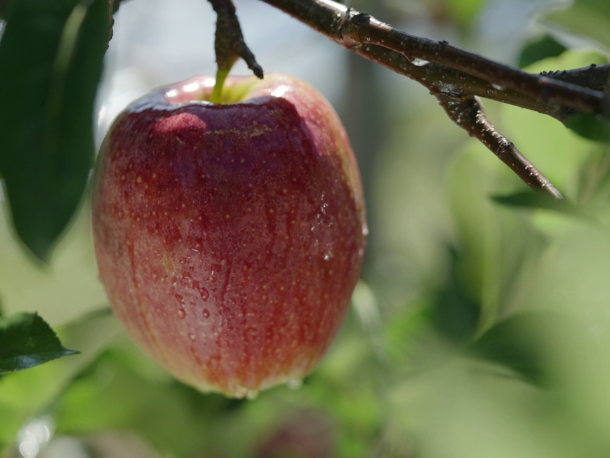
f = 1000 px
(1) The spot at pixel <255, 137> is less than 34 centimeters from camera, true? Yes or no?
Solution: yes
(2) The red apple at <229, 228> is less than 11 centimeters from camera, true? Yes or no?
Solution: no
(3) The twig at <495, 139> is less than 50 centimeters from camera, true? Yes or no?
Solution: yes
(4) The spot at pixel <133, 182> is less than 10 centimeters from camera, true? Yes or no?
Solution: no
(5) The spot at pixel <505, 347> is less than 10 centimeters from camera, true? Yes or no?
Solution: no
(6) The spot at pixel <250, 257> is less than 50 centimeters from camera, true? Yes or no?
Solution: yes
